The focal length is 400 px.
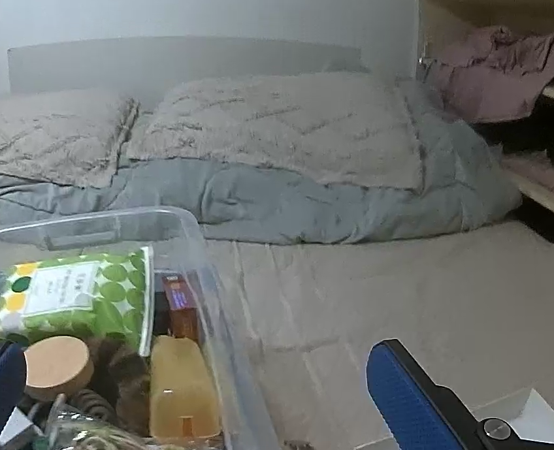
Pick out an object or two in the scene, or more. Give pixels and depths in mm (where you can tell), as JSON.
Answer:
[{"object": "clear plastic bin", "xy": [243, 368]}, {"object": "round wooden lid", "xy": [58, 366], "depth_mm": 272}, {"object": "yellow translucent case", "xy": [182, 385], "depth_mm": 253}, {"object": "green dotted packet", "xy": [78, 294], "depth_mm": 342}]

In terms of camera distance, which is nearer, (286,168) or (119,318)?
(119,318)

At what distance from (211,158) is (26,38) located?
769 mm

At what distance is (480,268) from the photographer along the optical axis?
0.746 meters

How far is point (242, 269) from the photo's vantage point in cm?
72.5

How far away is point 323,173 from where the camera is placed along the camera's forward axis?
891mm

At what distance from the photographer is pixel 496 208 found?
0.901 metres

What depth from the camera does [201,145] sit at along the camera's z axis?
857 mm

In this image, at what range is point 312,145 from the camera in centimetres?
89.5

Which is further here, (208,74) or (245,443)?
(208,74)

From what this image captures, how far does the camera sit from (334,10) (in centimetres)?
120.0

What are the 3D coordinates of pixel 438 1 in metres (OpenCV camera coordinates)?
(0.624, -0.792, 1.222)

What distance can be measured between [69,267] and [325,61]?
1120mm

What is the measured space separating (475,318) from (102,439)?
59.7 cm

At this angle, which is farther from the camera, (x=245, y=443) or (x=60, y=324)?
(x=60, y=324)

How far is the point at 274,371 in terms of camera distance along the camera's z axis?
50.4cm

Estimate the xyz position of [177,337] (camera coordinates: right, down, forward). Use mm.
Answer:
(-88, 103, 345)

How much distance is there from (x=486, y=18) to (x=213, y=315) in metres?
1.463
